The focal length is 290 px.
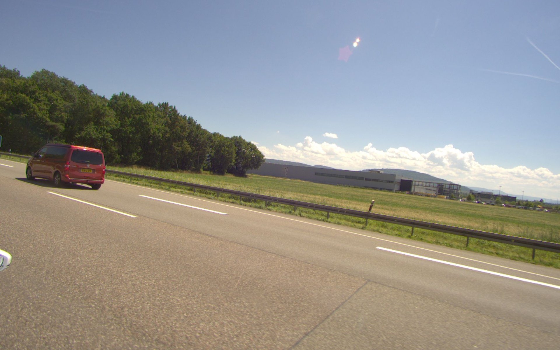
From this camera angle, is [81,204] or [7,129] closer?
[81,204]

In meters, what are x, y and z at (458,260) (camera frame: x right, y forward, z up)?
(5.05, 8.20, -2.13)

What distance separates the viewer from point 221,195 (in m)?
21.0

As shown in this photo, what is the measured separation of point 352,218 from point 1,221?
14024 millimetres

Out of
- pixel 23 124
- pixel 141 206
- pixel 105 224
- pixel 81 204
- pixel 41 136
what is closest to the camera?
pixel 105 224

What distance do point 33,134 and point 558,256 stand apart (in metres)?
86.1

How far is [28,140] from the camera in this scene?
6894 centimetres

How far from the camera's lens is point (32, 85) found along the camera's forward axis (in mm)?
64537

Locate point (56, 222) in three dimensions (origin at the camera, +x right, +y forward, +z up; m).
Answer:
(-4.96, 6.36, -0.85)

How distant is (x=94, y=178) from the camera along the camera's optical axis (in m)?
13.3

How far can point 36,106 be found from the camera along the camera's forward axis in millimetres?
62934

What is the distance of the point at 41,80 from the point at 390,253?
290 ft

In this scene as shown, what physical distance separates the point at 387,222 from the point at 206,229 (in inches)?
325

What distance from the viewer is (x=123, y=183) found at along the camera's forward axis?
21790mm

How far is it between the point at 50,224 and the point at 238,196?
1411cm

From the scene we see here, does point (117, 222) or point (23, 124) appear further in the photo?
point (23, 124)

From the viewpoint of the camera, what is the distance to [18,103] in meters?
59.6

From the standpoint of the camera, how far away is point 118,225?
7031mm

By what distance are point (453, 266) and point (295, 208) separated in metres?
9.21

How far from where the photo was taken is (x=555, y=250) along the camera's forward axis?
31.6 ft

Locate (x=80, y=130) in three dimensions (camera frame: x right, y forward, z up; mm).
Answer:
(-54798, 78537, 13749)

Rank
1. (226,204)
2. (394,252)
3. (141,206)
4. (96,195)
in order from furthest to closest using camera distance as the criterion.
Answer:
(226,204), (96,195), (141,206), (394,252)
